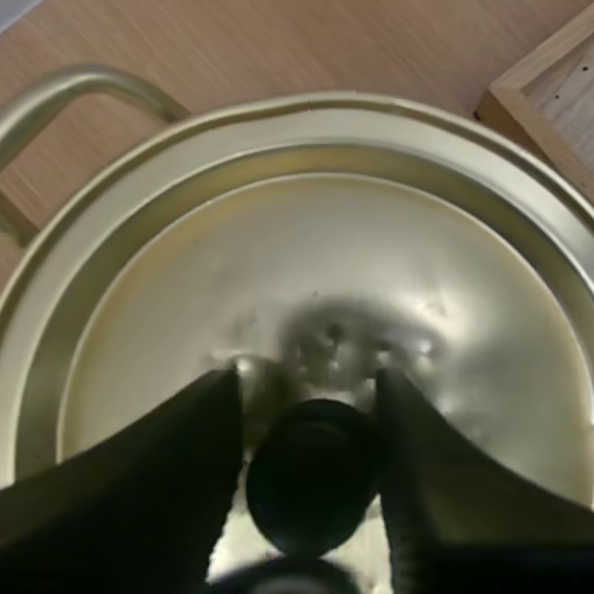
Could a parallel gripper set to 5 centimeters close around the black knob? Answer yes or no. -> yes
